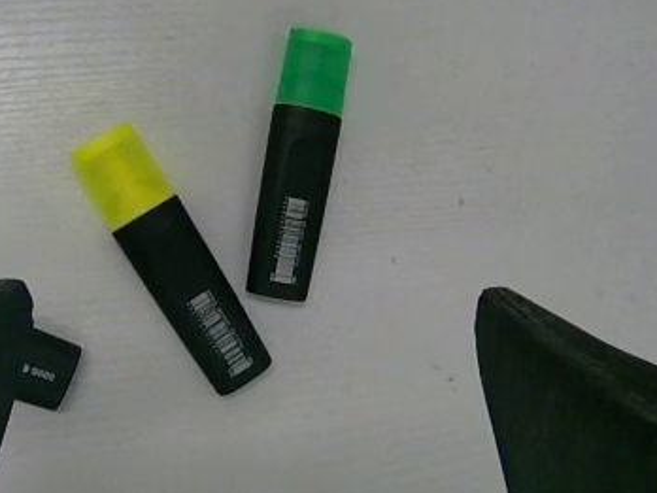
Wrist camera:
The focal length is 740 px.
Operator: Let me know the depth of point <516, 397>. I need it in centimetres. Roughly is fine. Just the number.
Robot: 13
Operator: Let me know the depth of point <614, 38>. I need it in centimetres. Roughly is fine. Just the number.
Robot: 34
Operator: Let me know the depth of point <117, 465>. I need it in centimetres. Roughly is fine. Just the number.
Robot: 27
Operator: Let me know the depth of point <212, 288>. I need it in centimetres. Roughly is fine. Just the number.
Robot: 27
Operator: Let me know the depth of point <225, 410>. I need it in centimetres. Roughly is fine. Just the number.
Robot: 28
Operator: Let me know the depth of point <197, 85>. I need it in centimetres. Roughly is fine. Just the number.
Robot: 28
